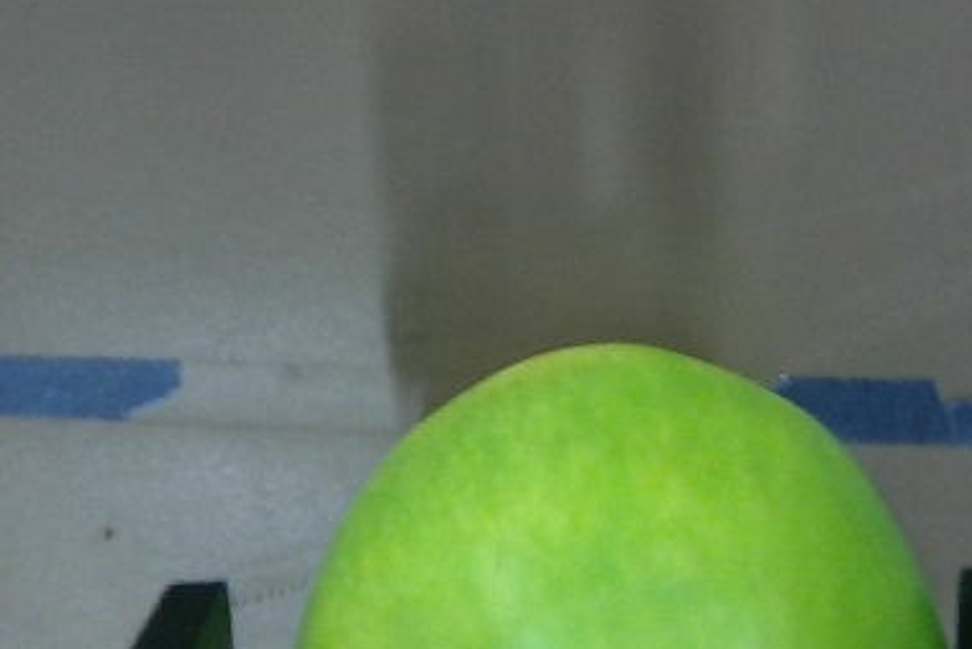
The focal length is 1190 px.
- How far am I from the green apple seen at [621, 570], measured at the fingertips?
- The fingertips are 3.3 centimetres from the green apple seen at [621, 570].
